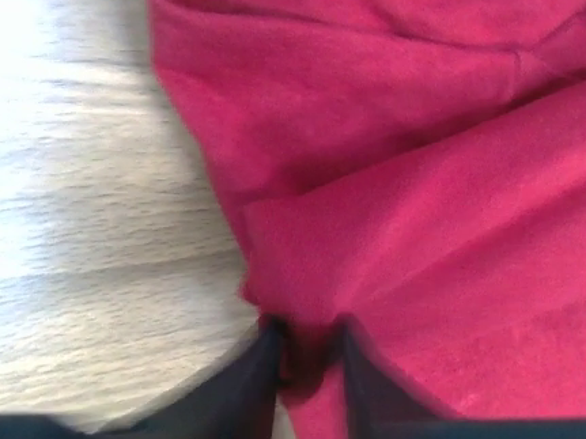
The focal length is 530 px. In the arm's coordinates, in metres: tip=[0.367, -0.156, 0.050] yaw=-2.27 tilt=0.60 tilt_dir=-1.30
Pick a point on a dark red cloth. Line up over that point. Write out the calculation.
Dark red cloth: at (479, 136)
Where the gripper would land: (309, 317)
Error right in the image ≈ 0.063 m
Error up in the image ≈ 0.044 m
Image right, in the arm's axes = (cos(yaw), sin(yaw)) = (cos(-2.27), sin(-2.27)) = (-0.644, -0.765)
Image up, in the arm's axes = (-sin(yaw), cos(yaw)) = (0.765, -0.644)
Move = error right × image right + error up × image up = 0.063 × (-0.644, -0.765) + 0.044 × (0.765, -0.644) = (-0.007, -0.077) m
New position = tip + move = (0.367, -0.156) + (-0.007, -0.077) = (0.360, -0.233) m
Length of the move = √((-0.007)² + (-0.077)²) = 0.077 m
Lined up before the move (within 0.02 m)? 0.077 ≥ 0.02, so no
